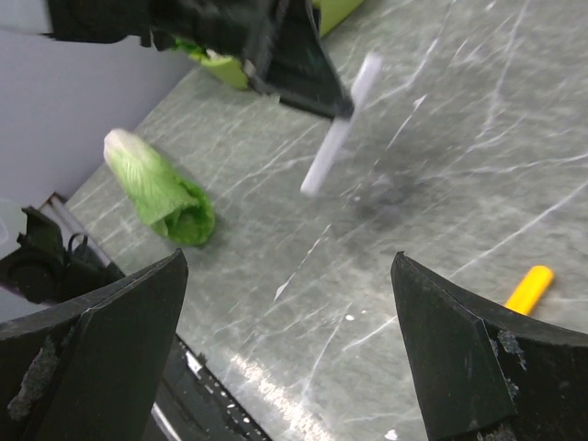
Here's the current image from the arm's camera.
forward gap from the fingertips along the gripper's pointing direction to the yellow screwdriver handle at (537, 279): 7 centimetres
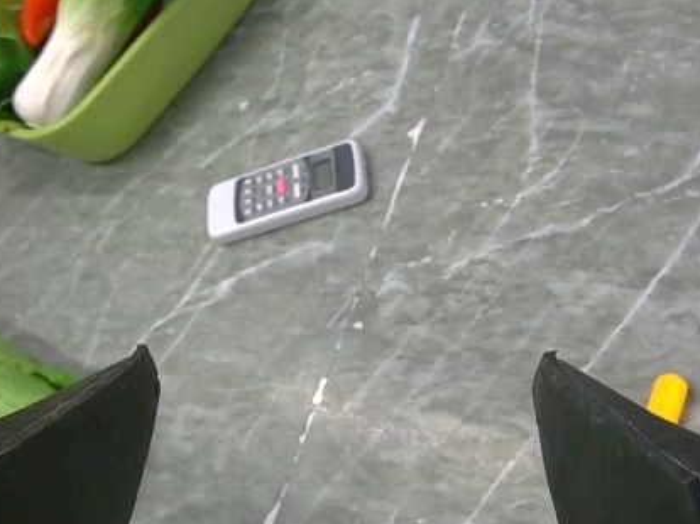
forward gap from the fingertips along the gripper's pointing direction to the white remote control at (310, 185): 30 centimetres
